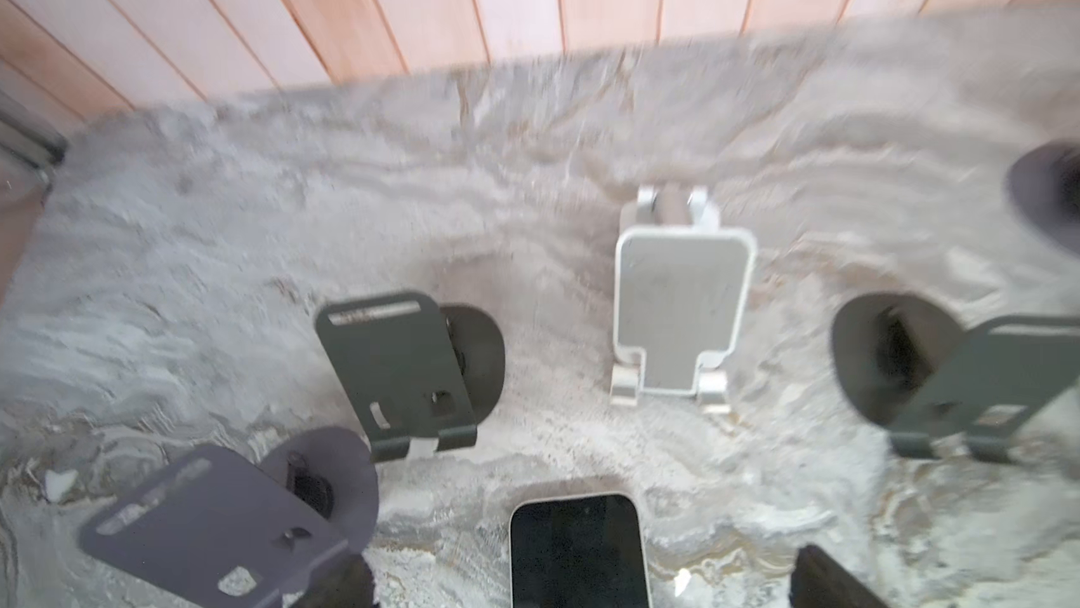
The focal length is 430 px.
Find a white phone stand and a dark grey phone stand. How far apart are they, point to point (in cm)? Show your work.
White phone stand: pixel (676, 314), depth ~ 22.4 cm
Dark grey phone stand: pixel (405, 365), depth ~ 21.0 cm
Offset in the image plane ~ 13.8 cm
Depth offset = 22.4 - 21.0 = 1.4 cm
Distance = sqrt(offset in the image plane**2 + depth offset**2) = sqrt(13.8**2 + 1.4**2) = 13.9 cm
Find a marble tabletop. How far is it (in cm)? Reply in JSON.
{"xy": [183, 269], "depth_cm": 31.8}
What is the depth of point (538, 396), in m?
0.264
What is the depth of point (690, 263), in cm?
20.7
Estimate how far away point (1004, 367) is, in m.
0.182
